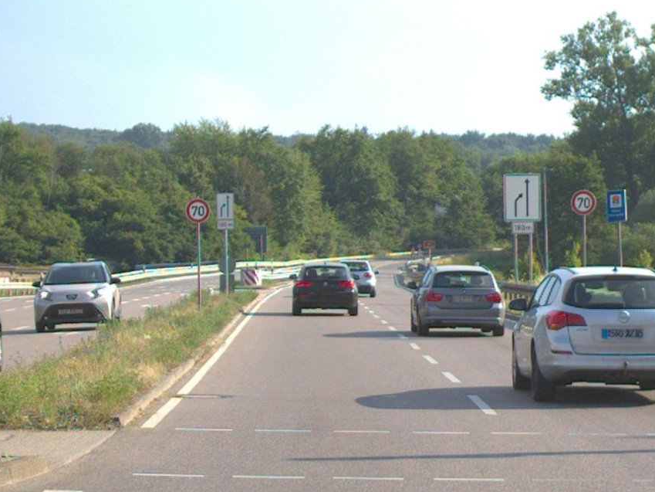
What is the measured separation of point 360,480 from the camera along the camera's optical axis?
1810 cm

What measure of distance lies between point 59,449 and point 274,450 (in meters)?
1.75

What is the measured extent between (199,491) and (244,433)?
5.76 m

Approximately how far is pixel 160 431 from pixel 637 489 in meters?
6.13

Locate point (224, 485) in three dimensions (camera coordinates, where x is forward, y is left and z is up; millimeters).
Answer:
(17802, 692, -1600)

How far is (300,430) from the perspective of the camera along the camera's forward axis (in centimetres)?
2331

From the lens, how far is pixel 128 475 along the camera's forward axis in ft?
60.2

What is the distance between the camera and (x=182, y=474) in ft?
60.8

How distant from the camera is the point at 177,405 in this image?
26437 mm

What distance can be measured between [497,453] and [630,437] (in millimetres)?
2845

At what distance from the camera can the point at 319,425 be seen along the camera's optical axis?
23.9 m

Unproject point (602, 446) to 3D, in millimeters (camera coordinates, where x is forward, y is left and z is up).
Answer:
(21643, -2258, -1637)

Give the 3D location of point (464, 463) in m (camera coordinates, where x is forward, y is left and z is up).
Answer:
(19.72, -1.02, -1.61)

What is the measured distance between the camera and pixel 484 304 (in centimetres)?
5182

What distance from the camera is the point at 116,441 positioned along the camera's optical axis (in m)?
21.6

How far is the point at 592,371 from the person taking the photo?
27774mm
